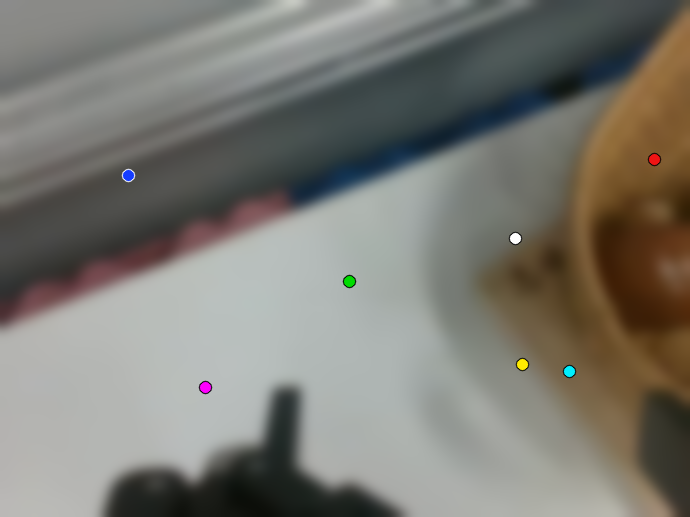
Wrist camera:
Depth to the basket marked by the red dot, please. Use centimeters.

46.6

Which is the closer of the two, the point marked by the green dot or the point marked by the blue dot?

point marked by the green dot

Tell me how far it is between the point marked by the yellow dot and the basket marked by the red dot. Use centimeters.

15.2

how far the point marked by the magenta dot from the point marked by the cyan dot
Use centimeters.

20.3

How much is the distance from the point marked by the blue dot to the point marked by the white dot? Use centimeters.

28.0

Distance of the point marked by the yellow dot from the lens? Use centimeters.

43.1

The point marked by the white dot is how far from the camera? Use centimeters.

46.2

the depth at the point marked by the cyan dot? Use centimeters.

42.6

